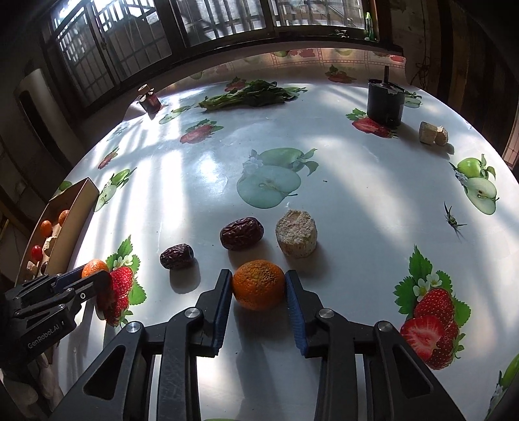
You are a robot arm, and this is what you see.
After rotating the photo 90 degrees clockwise, is the dark round fruit at 177,256 higher or lower than the beige chunk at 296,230?
A. higher B. lower
A. higher
Is it untrue that the beige chunk is not right of the dark round fruit at 177,256?
A. yes B. no
A. yes
